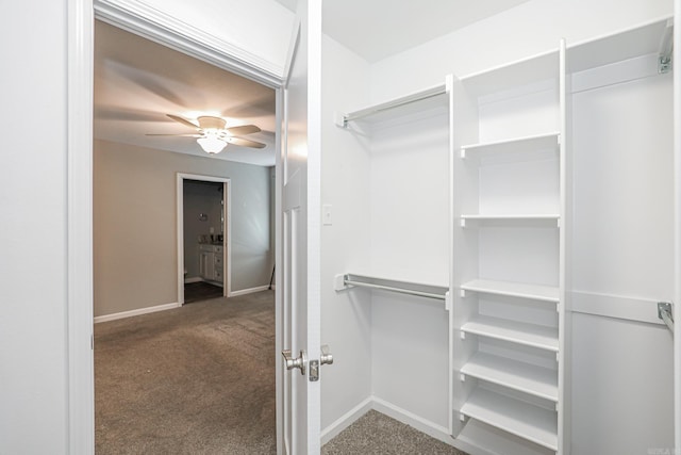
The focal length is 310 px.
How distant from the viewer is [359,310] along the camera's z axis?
215 centimetres

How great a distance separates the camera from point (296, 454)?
3.45 ft

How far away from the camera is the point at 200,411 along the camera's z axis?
2227 mm

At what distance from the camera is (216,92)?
107 inches

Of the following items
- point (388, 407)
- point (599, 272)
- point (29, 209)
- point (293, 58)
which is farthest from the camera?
point (388, 407)

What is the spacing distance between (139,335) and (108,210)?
5.78ft

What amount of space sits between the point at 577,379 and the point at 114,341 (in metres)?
4.28

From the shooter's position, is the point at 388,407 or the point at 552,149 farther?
the point at 388,407

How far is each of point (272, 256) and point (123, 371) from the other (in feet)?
11.7

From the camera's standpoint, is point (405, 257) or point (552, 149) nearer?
point (552, 149)

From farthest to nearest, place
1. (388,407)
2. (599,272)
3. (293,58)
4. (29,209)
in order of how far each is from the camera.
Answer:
(388,407) → (599,272) → (293,58) → (29,209)

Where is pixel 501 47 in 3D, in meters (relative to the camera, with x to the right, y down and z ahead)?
(0.90, -1.01, 1.71)

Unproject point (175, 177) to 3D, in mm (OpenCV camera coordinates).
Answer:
(-2586, -782, 4770)

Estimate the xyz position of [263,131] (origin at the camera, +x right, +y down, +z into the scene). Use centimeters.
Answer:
(-99, -123, 392)

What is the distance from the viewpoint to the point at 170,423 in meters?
2.10

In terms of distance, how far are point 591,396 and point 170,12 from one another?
2.53m

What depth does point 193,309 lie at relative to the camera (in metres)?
4.72

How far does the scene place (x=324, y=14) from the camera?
5.67 ft

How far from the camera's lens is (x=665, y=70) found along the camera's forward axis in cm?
130

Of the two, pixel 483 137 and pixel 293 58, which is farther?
pixel 483 137

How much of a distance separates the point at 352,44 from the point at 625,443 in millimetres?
2593

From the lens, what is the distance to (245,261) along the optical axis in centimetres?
579

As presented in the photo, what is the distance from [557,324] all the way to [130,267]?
16.4ft
